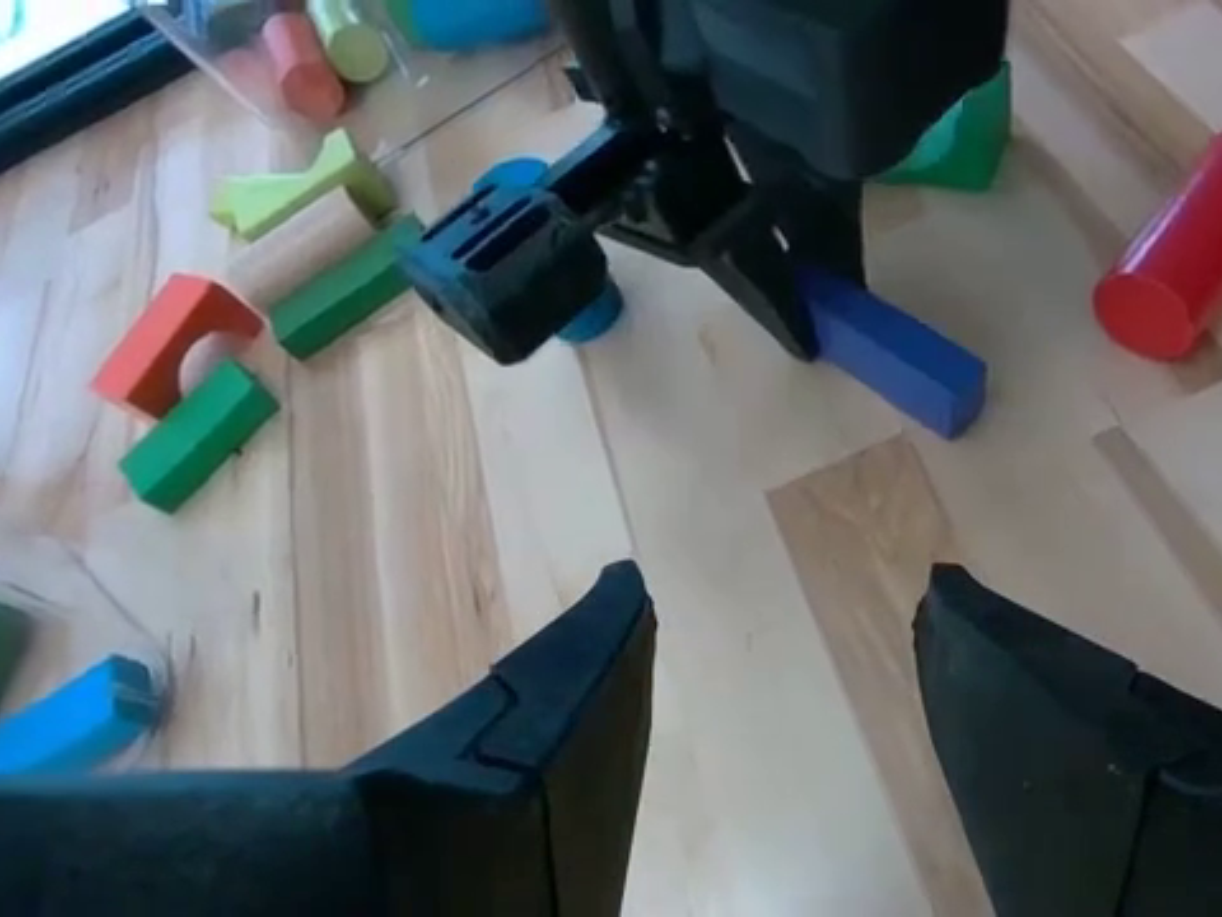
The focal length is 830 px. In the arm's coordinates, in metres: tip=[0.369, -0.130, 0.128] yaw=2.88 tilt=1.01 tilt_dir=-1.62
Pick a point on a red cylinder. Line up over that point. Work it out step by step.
Red cylinder: pixel (1164, 291)
Where the gripper would land: (897, 809)
Error right in the image ≈ 0.088 m
Error up in the image ≈ 0.112 m
Image right, in the arm's axes = (cos(yaw), sin(yaw)) = (cos(2.88), sin(2.88)) = (-0.966, 0.259)
Image up, in the arm's axes = (-sin(yaw), cos(yaw)) = (-0.259, -0.966)
Move = error right * image right + error up * image up = 0.088 * (-0.966, 0.259) + 0.112 * (-0.259, -0.966) = (-0.114, -0.085) m
Target = tip + move = (0.369, -0.130) + (-0.114, -0.085) = (0.255, -0.215) m
Length of the move = sqrt((-0.114)^2 + (-0.085)^2) = 0.142 m
Lined up to begin with (within 0.02 m)? 0.142 >= 0.02, so no
